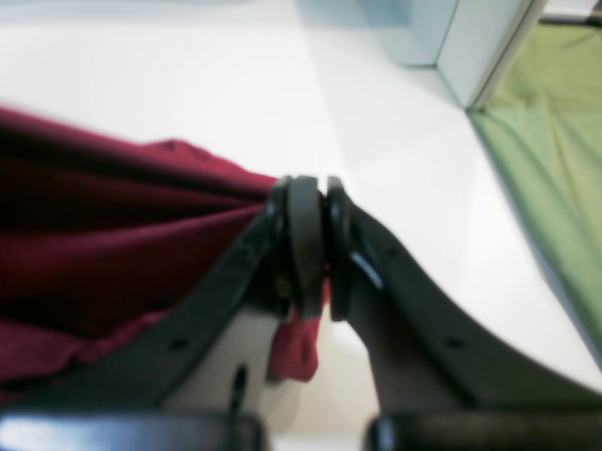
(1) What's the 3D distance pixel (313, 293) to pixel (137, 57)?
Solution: About 439 millimetres.
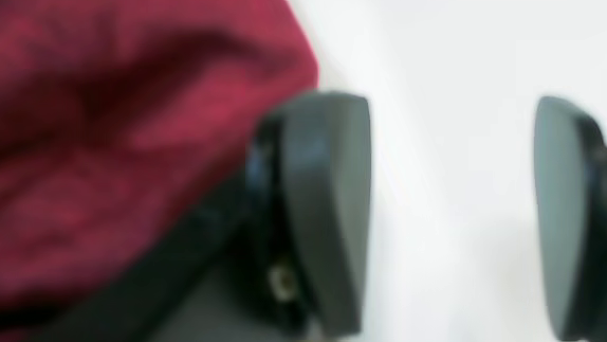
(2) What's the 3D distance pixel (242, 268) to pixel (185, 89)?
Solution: About 91 millimetres.
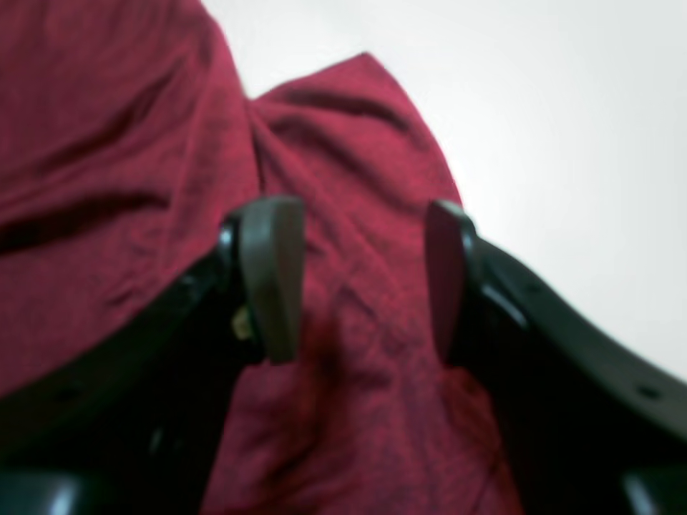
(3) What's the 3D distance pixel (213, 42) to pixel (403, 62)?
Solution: About 102 millimetres.
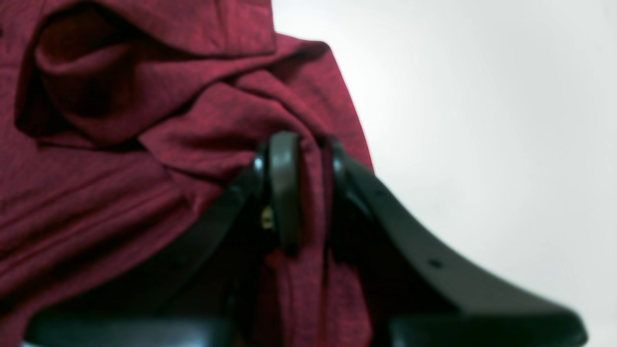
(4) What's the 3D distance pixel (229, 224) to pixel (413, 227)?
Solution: About 49 millimetres.
